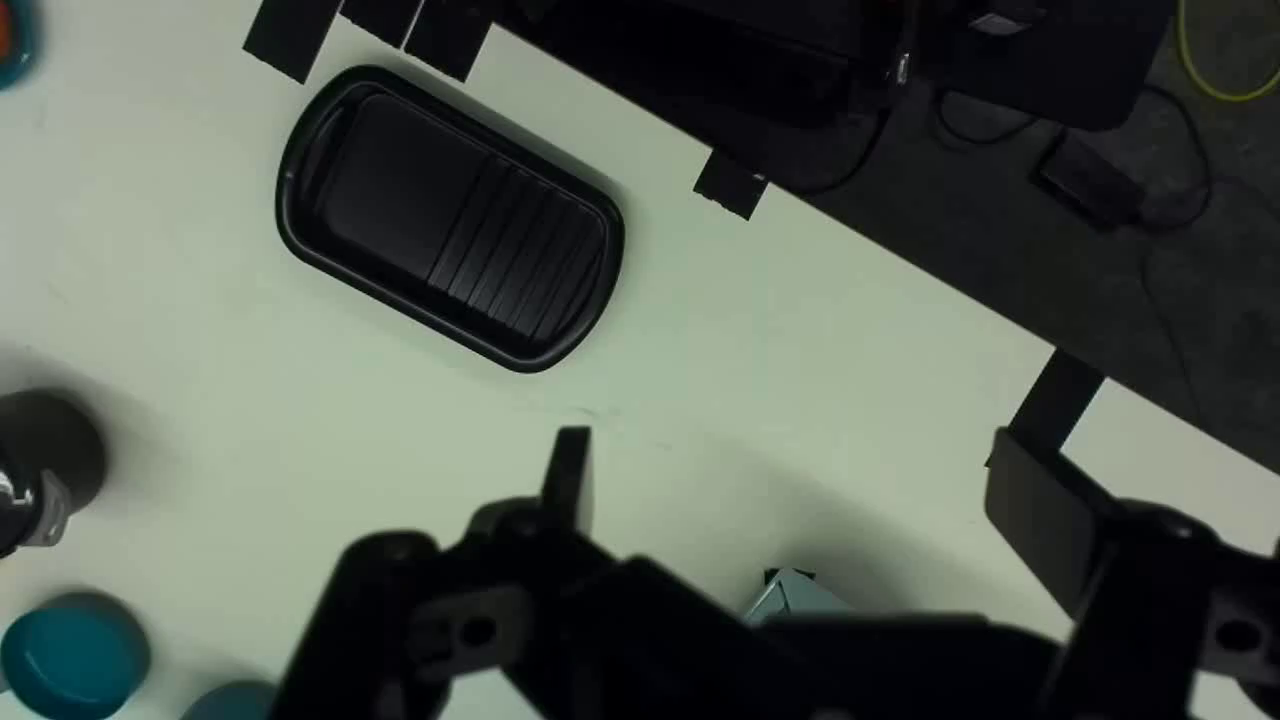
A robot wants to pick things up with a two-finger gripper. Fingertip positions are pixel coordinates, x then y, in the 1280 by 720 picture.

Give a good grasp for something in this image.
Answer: [[405, 324], [428, 280]]

